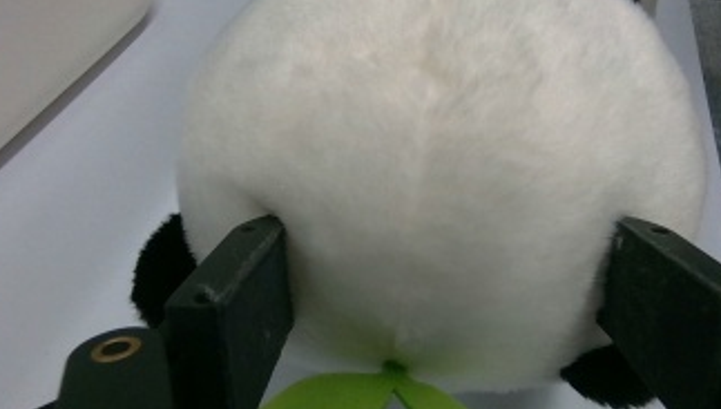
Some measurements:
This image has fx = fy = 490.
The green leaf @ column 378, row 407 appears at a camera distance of 9.0cm.
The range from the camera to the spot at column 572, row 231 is 8.7cm.
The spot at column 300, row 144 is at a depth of 9.2cm.
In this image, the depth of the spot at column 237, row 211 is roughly 10.2cm.
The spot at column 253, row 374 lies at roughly 7.9cm from the camera.
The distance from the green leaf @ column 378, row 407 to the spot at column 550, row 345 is 3.7cm.
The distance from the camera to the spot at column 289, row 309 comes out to 10.0cm.
